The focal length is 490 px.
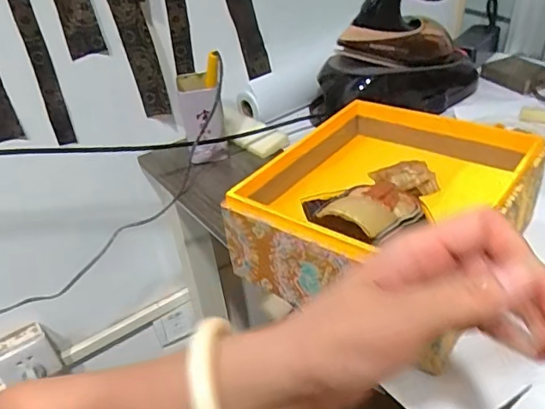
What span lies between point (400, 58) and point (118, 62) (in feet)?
1.346

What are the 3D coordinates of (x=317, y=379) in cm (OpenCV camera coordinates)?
(2.1, 8.0, 22.6)

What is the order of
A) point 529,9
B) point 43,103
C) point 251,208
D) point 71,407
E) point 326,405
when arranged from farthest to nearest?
point 529,9, point 43,103, point 251,208, point 71,407, point 326,405

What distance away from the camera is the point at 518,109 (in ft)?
2.521

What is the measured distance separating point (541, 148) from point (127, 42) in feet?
1.654

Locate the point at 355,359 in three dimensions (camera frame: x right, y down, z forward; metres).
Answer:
(0.036, 0.068, 0.216)

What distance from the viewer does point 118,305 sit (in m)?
0.854

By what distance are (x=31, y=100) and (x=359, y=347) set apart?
1.886 ft

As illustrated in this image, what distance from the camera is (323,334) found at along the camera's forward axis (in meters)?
0.220

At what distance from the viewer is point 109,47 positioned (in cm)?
62.0

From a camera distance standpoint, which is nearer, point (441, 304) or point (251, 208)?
point (441, 304)

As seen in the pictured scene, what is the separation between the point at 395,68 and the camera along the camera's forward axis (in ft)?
2.409

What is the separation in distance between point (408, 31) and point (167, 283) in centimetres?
56.3

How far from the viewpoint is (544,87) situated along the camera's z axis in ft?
2.730

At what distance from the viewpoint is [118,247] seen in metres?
0.789

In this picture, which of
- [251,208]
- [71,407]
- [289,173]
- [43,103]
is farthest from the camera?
[43,103]

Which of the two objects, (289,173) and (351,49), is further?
(351,49)

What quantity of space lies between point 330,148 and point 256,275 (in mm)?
192

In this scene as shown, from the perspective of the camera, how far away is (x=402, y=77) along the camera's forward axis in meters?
0.767

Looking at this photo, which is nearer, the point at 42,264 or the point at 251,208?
the point at 251,208

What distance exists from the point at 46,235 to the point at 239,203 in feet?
1.272

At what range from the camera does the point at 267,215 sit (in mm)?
452

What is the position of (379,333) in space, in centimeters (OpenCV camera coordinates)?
(4.5, 5.4, 20.7)
